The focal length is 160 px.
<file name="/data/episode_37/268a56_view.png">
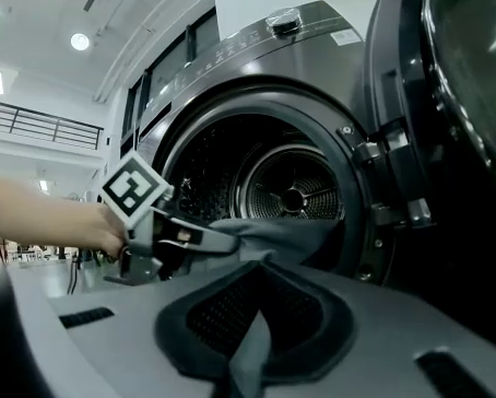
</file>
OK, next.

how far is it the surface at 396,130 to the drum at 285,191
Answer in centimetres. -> approximately 58.4 cm
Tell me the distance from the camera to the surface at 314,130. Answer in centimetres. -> approximately 19.8 cm
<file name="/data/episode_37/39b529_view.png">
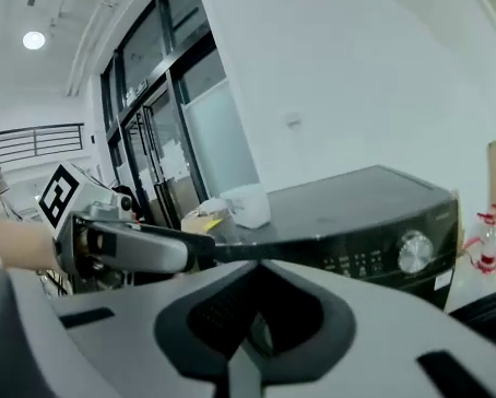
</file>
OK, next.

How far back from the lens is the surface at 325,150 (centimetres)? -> approximately 95.5 cm
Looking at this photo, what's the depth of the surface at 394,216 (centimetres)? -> approximately 20.1 cm
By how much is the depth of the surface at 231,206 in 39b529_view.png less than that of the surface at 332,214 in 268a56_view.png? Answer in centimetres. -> 16.8 cm
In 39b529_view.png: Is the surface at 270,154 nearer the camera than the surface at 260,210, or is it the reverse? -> the surface at 260,210
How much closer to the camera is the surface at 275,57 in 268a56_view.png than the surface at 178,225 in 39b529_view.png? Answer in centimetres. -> 232.0 cm
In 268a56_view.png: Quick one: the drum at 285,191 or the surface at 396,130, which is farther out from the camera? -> the drum at 285,191
